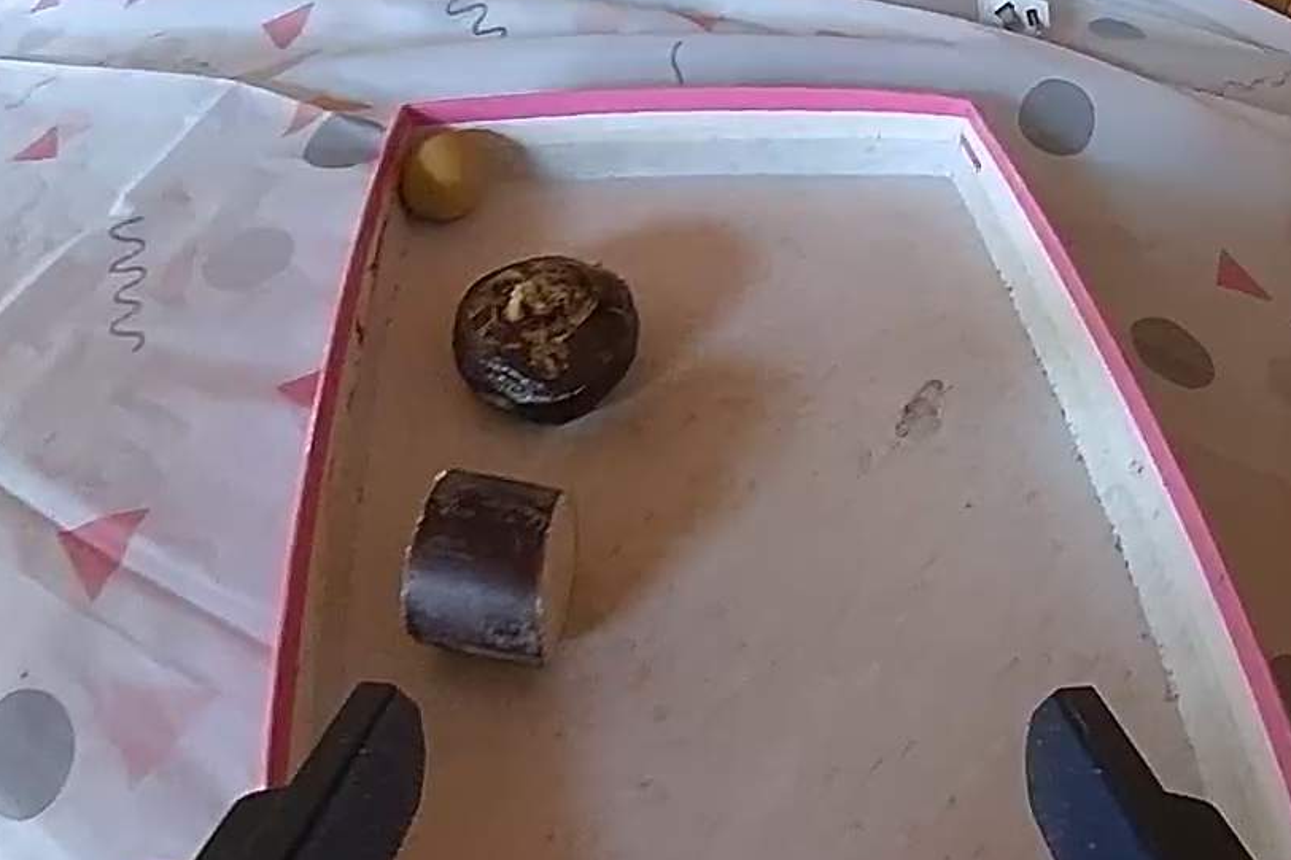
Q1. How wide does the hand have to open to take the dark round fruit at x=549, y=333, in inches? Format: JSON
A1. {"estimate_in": 1.8}

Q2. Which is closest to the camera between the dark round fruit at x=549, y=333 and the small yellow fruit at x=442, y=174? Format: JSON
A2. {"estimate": "dark round fruit"}

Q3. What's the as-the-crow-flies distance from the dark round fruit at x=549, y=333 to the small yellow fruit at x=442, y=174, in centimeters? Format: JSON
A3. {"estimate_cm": 8.1}

